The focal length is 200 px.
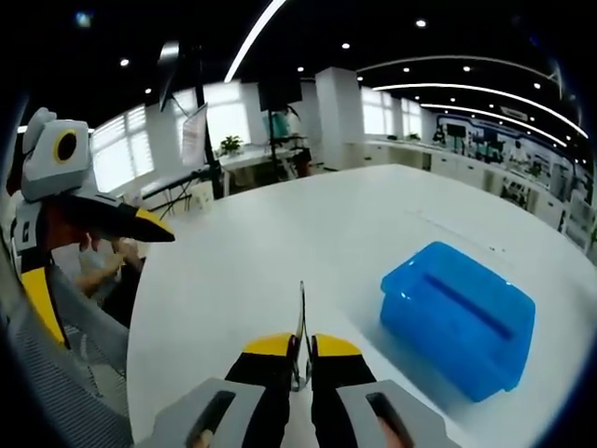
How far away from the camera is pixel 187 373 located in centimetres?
13.7

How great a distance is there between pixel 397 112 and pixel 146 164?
6484 millimetres

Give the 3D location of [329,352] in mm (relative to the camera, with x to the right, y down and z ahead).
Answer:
(14, 53, 81)

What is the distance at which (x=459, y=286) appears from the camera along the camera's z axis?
178mm

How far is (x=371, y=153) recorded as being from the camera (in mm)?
2923

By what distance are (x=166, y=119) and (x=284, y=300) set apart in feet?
13.641

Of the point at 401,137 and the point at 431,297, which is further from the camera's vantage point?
the point at 401,137

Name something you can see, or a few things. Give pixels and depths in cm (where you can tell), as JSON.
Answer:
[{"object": "tweezers", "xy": [302, 314]}, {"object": "blue container", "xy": [459, 317], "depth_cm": 15.6}]

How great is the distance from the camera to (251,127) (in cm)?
357.7

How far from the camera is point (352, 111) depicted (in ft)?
10.758

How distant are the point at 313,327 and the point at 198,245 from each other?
28.3cm

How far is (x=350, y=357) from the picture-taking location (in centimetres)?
7.5

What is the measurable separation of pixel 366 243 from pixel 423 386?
23.6 centimetres

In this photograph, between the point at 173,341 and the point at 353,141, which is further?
the point at 353,141

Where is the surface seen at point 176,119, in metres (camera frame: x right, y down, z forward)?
(-2.348, -2.257, 2.685)

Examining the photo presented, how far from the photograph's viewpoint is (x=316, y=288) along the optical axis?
236 millimetres

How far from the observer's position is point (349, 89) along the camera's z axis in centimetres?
298.5

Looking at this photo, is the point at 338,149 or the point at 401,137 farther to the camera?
the point at 401,137
